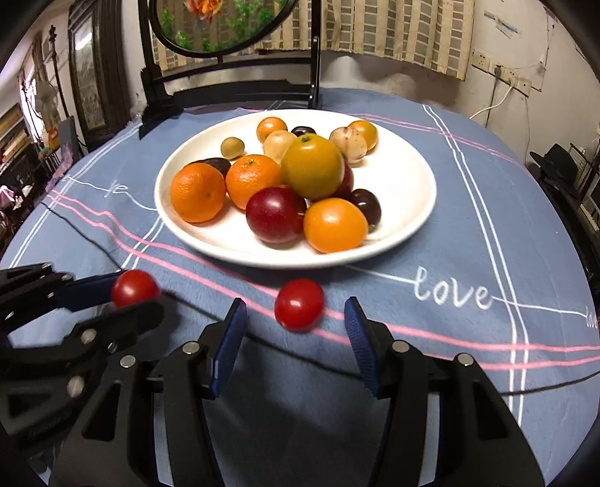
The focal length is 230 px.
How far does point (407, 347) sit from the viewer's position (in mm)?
73

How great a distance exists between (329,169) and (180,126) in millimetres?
367

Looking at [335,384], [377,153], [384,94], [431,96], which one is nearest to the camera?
[335,384]

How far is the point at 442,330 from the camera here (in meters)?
0.116

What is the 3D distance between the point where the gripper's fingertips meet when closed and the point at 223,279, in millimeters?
55

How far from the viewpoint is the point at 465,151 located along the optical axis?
25.1cm

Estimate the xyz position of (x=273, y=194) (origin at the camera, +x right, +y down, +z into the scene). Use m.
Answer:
(-0.014, -0.030, 0.137)

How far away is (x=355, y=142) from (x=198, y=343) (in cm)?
20.8

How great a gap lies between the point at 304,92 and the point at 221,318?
36.2 centimetres

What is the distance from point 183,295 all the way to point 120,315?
5.8cm

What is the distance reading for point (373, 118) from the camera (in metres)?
0.311

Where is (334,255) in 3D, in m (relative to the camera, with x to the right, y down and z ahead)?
(0.019, 0.006, 0.116)

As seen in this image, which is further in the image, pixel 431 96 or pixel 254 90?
pixel 431 96

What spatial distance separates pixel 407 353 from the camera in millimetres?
70

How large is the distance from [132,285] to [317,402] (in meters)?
0.116

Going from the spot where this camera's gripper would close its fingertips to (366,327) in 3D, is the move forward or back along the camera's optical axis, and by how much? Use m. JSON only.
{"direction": "back", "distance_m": 0.038}

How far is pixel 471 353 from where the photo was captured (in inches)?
4.00

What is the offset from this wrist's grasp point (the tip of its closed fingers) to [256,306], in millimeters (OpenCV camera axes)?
(-26, 1, 8)

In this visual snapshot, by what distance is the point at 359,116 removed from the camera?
31.7 cm

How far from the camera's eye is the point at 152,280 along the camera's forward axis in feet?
0.366

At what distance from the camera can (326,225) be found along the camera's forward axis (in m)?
0.131

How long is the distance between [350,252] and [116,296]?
134 millimetres

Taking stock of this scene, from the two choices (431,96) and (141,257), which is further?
(431,96)

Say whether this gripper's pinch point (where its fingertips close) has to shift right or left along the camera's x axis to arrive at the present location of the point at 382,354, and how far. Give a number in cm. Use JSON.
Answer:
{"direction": "right", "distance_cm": 3.0}

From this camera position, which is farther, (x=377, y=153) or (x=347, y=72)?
(x=347, y=72)

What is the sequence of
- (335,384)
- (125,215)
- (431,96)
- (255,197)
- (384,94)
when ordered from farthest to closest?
(431,96) → (384,94) → (125,215) → (255,197) → (335,384)

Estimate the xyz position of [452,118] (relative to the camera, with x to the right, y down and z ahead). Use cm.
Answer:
(31.9, -25.9, 34.1)
